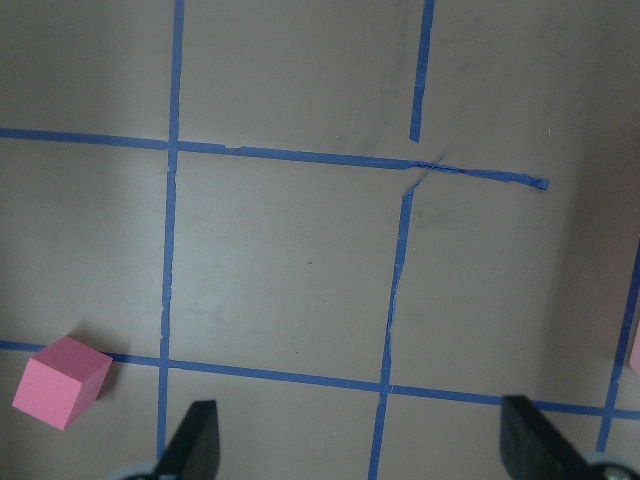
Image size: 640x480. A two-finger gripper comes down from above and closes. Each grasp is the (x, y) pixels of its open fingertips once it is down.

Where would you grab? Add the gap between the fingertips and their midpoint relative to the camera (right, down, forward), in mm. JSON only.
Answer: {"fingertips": [[53, 340], [85, 418]], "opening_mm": 90, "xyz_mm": [-266, 146, 489]}

